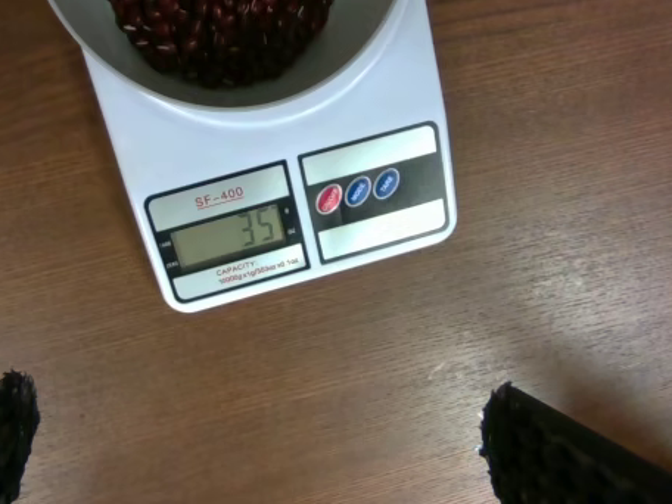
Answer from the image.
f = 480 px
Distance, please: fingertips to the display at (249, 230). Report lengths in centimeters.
13.9

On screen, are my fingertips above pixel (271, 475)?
yes

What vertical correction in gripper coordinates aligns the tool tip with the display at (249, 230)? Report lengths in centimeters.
down 2.5

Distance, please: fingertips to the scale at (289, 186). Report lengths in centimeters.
14.3

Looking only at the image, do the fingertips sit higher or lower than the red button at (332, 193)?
lower

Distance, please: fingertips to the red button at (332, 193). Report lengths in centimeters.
14.8

